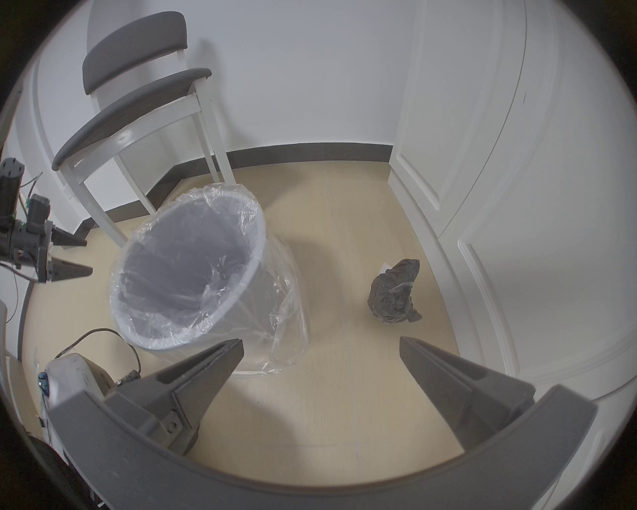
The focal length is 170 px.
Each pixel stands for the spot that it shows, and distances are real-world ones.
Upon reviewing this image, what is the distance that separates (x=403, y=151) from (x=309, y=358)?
0.65 m

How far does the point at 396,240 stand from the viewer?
0.49 m

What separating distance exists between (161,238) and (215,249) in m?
0.10

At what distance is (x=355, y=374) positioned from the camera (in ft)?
0.97

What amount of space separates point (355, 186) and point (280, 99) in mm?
482

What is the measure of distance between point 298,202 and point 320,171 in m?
0.24

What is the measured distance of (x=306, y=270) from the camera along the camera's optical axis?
43.3 centimetres

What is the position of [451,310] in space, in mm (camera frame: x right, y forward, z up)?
(319, 342, -129)

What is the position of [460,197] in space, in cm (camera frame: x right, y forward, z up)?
(29.7, 28.5, 12.3)

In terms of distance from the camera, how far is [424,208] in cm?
42.3

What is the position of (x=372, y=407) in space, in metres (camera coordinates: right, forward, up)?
(0.103, 0.255, -0.289)

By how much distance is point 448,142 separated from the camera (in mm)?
285

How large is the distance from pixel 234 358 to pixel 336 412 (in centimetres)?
30.5

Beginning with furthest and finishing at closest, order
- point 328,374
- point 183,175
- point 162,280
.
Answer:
1. point 183,175
2. point 328,374
3. point 162,280

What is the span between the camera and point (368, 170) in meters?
0.73

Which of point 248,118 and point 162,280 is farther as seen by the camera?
point 248,118

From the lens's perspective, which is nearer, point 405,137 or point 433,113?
point 433,113

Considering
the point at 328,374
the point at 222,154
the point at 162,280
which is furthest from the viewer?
the point at 222,154

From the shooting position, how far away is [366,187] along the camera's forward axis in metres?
0.65

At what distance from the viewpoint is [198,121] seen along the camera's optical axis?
458mm

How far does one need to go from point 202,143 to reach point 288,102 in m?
0.39

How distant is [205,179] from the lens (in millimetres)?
726

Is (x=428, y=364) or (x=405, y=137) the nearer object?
(x=428, y=364)
